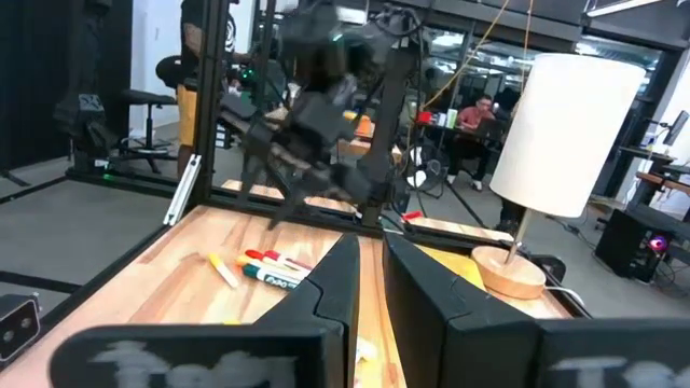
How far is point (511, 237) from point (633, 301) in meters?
2.50

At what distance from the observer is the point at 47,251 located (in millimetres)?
1935

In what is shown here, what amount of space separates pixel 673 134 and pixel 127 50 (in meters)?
5.39

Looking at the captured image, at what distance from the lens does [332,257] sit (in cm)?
8.6

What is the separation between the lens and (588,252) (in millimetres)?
3303

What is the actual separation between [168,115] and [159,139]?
0.29 m

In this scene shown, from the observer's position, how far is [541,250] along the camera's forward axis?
10.287ft

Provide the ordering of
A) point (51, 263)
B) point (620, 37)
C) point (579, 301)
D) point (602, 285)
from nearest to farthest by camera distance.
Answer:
point (579, 301), point (51, 263), point (602, 285), point (620, 37)

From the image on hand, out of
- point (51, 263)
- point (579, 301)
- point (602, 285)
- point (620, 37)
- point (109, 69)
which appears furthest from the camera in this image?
point (620, 37)

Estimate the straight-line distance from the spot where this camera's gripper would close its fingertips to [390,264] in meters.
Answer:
0.01

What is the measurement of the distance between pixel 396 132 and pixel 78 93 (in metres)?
0.63

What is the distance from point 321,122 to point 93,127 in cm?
58.9

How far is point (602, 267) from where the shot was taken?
3.03 metres

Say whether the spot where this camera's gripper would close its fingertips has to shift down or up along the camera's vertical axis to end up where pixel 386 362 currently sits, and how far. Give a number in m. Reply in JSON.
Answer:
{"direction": "down", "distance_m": 0.190}

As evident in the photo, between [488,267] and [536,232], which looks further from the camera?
[536,232]

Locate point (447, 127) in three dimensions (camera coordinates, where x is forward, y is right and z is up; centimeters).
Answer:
(449.7, 133.9, 82.9)

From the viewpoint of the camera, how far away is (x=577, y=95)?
542 mm

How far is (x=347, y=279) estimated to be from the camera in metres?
0.07

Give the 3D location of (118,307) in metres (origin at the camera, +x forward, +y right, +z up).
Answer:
(0.430, -0.277, -0.142)

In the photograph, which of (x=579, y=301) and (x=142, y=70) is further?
(x=142, y=70)

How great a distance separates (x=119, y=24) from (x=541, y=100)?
3592 mm

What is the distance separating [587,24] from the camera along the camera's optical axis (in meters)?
4.18

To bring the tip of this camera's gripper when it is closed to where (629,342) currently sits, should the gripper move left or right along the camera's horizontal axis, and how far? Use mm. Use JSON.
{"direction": "right", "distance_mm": 19}

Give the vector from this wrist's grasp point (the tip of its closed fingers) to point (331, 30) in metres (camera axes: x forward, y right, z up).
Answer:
(0.244, -0.022, 0.181)

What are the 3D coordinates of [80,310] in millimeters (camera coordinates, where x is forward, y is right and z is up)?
(413, -311, -140)

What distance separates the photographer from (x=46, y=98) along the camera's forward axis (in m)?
2.74

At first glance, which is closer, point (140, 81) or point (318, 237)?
point (318, 237)
